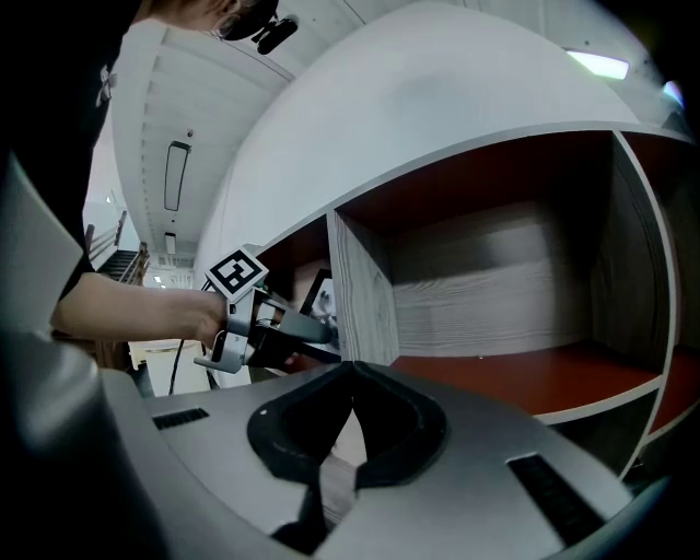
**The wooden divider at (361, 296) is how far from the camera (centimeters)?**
~19.1 cm

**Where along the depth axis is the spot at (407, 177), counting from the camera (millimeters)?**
~133 mm

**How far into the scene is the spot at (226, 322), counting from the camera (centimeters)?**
~16.3 cm

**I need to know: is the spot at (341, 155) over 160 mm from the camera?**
yes

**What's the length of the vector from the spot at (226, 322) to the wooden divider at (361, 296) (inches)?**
~6.4 in

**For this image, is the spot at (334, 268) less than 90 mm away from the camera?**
no

